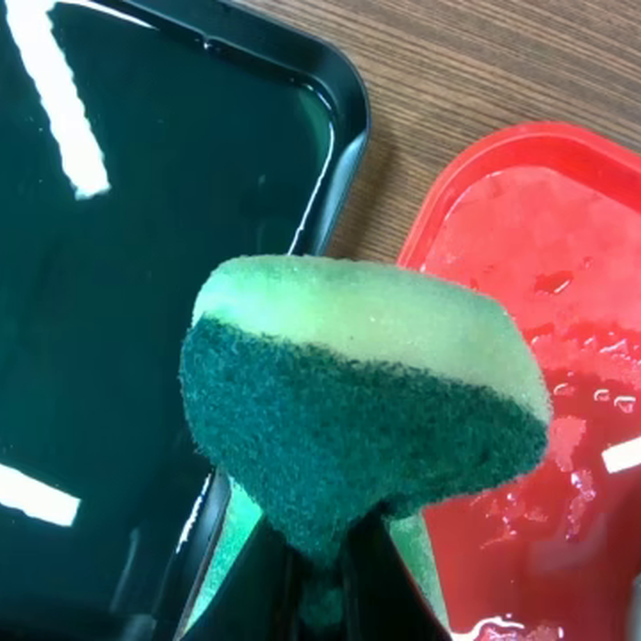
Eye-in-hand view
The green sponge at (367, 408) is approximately 48mm in width.
